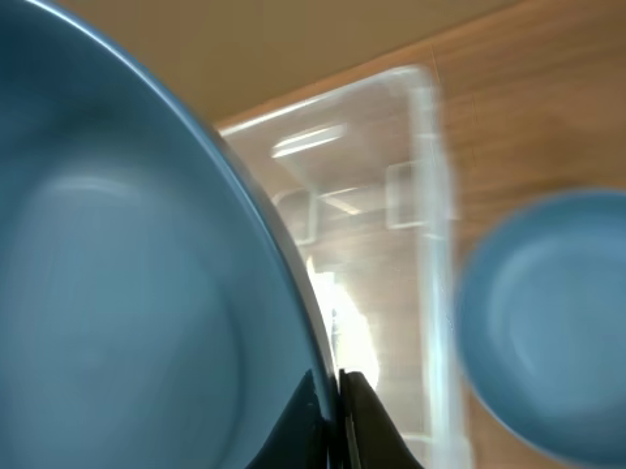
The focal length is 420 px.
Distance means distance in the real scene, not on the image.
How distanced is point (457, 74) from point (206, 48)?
32.3cm

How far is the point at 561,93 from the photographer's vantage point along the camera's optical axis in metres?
0.40

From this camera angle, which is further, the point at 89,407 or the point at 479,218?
the point at 479,218

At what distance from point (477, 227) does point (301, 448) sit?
1.257ft

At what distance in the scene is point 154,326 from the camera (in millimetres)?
148

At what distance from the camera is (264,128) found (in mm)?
430

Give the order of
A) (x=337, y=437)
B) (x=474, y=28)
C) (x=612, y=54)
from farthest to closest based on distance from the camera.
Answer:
(x=474, y=28) > (x=612, y=54) > (x=337, y=437)

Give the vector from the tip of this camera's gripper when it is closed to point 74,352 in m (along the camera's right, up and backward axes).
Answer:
(-0.092, -0.008, -0.063)

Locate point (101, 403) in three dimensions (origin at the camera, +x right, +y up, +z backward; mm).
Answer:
(-75, -60, -156)

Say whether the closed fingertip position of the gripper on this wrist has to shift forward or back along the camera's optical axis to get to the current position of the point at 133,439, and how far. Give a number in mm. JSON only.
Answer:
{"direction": "forward", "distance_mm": 56}

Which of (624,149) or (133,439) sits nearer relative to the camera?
(133,439)

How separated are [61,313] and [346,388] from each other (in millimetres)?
125

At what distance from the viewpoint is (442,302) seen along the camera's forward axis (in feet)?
0.97

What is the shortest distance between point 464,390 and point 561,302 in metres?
0.11

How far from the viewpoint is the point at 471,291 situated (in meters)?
0.35

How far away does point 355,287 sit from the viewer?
457 mm

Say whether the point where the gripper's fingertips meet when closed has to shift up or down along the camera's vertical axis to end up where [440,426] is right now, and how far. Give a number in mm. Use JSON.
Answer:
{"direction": "down", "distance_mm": 114}

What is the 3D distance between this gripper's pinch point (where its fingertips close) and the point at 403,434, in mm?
335

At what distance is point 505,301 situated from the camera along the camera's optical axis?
369 millimetres

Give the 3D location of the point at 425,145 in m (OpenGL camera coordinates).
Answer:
(0.084, 0.066, -0.308)

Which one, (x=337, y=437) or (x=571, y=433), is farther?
(x=571, y=433)

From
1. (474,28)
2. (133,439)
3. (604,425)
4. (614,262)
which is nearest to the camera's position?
(133,439)

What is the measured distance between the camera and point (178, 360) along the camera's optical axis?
0.15 metres

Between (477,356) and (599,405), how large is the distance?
0.10 metres

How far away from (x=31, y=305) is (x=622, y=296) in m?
0.39

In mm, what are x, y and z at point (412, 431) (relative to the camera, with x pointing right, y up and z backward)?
(91, -180, -379)

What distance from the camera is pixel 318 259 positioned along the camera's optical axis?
49.4 cm
